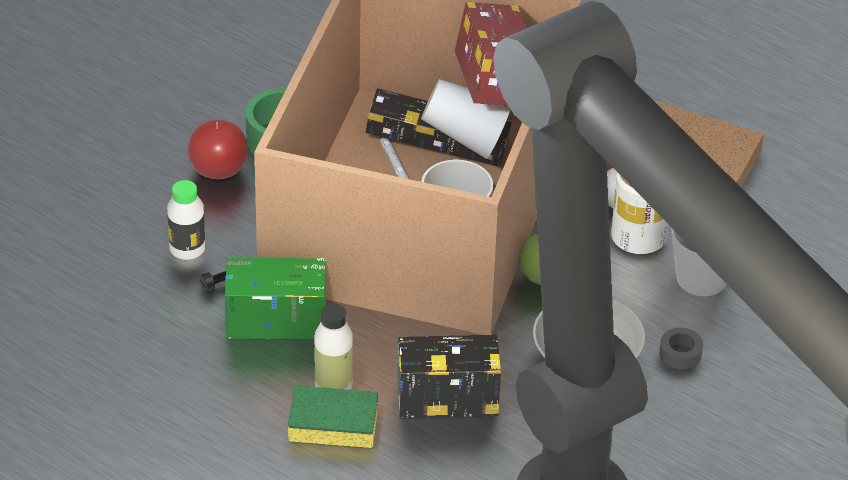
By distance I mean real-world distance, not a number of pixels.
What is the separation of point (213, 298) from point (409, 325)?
0.24 m

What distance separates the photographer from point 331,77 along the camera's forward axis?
12.079 feet

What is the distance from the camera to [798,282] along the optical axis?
2724 mm

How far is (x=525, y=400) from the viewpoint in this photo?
125.82 inches

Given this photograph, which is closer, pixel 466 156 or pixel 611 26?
pixel 611 26

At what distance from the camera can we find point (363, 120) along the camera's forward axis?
12.477 ft

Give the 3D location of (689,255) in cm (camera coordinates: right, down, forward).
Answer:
(32.4, 1.9, 352.8)

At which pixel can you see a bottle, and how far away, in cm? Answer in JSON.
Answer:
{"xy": [333, 349], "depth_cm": 338.4}

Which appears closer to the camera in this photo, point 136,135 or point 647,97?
point 647,97

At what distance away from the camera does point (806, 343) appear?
270.8cm

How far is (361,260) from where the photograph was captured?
3.50 meters

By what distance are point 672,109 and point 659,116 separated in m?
0.94

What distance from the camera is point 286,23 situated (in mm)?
3949

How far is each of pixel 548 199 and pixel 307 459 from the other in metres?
0.54

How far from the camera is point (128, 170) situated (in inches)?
146.74

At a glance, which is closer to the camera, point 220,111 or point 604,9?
point 604,9

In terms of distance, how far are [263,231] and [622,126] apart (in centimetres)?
78.0

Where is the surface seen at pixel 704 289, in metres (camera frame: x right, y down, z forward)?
(0.347, 0.061, 3.572)
